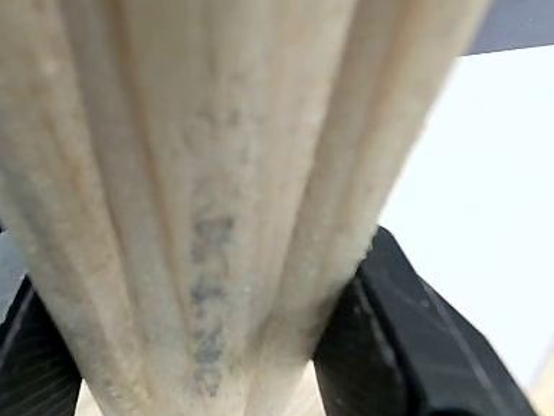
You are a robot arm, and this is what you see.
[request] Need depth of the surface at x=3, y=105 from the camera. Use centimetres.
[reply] 3.6 centimetres
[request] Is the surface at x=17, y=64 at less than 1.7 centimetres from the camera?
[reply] No
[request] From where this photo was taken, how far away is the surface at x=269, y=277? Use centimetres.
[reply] 6.0 centimetres
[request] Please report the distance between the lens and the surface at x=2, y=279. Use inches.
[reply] 2.3 inches
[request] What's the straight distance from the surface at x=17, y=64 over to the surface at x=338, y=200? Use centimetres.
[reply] 3.8 centimetres
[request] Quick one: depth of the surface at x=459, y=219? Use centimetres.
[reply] 30.7 centimetres
